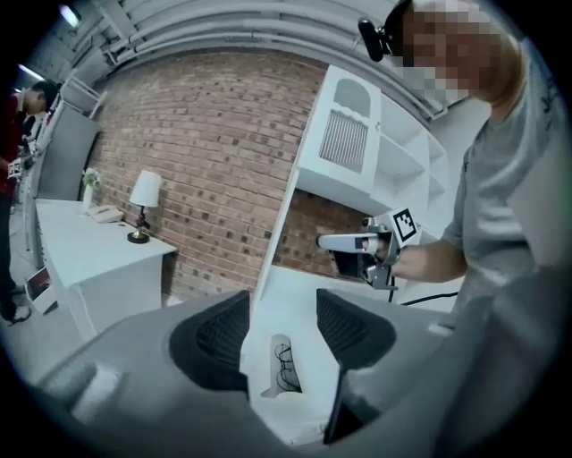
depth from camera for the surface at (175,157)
66.0 cm

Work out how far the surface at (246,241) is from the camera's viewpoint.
74.8 cm

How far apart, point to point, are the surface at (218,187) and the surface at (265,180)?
27.5 cm

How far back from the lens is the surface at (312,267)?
79.7 cm

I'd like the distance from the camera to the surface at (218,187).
70.9 cm

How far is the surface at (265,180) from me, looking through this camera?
73.6 cm

